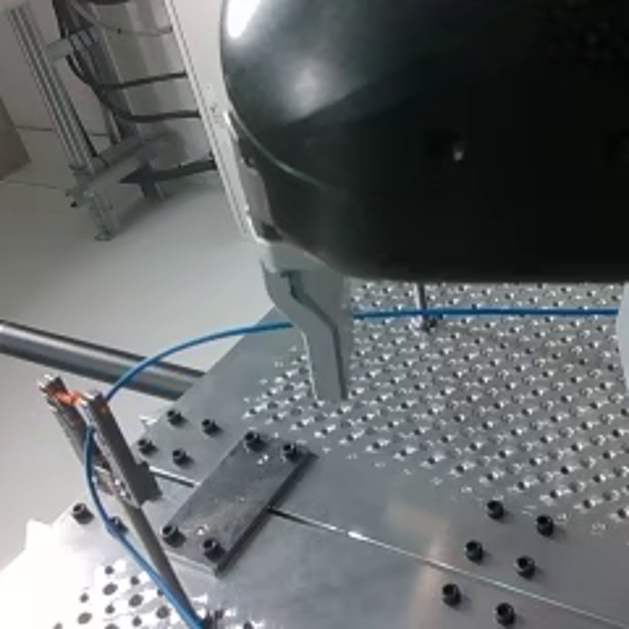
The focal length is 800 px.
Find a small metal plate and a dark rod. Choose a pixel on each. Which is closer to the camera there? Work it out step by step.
Small metal plate: at (221, 514), depth ≈ 47.9 cm
Dark rod: at (77, 357), depth ≈ 68.7 cm
Comparison: 47.9 < 68.7
Closer to the camera: small metal plate
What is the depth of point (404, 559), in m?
0.44
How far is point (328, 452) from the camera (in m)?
0.52
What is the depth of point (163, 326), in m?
1.92
